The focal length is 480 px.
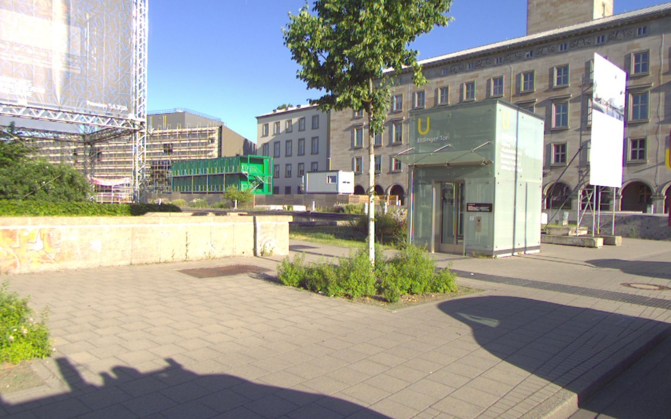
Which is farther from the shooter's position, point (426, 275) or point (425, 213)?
point (425, 213)

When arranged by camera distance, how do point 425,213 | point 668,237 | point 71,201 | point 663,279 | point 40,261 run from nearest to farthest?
point 40,261 < point 663,279 < point 71,201 < point 425,213 < point 668,237

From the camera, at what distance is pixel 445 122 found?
1477 cm

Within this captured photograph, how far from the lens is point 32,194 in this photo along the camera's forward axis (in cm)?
1378

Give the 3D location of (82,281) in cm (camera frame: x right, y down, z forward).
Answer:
(-387, 106, 705)

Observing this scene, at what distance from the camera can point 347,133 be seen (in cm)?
7651

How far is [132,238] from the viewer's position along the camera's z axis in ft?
29.8

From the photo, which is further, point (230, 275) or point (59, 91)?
point (59, 91)

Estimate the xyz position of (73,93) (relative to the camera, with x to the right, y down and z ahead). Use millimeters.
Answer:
(-8106, -3469, 14269)

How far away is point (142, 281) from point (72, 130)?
1457cm

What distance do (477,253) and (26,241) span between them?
36.8 ft

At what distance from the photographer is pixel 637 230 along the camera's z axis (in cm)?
2646

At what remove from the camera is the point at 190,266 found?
909 cm

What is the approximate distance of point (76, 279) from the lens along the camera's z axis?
23.7 feet

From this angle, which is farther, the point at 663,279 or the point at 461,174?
the point at 461,174

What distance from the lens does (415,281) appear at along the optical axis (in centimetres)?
779

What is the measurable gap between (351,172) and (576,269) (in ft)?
176

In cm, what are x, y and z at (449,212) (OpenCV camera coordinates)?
(355, 11, 1572)

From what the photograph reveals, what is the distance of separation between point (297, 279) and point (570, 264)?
8004 mm

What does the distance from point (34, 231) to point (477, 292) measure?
7.48 meters

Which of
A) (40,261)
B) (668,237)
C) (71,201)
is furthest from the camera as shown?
(668,237)

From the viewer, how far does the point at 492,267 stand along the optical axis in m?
11.3

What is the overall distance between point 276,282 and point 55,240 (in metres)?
3.96
